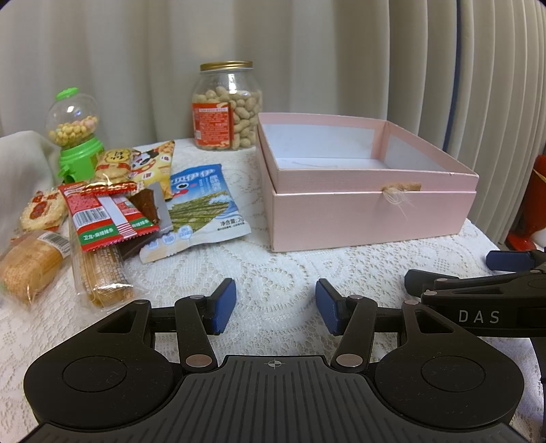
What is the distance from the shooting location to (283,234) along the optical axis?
0.189 metres

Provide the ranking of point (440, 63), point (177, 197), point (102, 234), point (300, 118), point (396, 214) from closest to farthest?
1. point (102, 234)
2. point (396, 214)
3. point (177, 197)
4. point (300, 118)
5. point (440, 63)

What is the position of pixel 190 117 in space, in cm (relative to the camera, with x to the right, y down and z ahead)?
(-16.1, -20.4, 43.0)

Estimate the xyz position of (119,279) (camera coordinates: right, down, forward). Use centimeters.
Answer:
(-10.1, 3.4, 14.0)

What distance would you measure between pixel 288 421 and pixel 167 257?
0.577 ft

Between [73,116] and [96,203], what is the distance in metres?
0.183

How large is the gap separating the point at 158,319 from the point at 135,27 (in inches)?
19.87

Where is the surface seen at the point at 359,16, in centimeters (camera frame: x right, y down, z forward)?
(16.2, -41.3, 35.8)

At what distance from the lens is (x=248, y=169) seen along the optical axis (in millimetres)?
328

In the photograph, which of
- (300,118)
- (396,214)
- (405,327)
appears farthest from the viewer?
(300,118)

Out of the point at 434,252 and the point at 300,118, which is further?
the point at 300,118

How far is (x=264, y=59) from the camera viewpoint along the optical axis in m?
0.406

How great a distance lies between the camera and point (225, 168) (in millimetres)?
333

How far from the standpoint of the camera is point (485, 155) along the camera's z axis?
614 mm

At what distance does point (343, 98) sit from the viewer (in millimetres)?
493

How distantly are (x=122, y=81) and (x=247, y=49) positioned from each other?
0.246 meters

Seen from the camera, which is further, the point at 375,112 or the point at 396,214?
the point at 375,112

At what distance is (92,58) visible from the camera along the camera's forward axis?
298 mm

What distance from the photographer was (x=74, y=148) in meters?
0.256

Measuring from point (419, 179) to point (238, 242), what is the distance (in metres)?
0.157

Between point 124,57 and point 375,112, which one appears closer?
point 124,57

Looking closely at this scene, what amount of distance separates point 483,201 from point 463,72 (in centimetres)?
55.8

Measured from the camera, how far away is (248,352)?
13.1 centimetres
